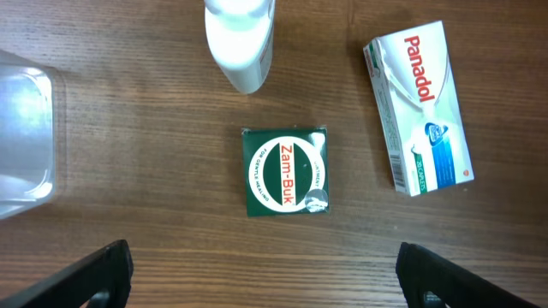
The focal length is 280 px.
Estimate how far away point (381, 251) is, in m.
0.236
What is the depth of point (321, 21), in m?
0.221
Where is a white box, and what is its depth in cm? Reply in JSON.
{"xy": [406, 54], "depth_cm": 19.8}
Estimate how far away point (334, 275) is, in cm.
23.6
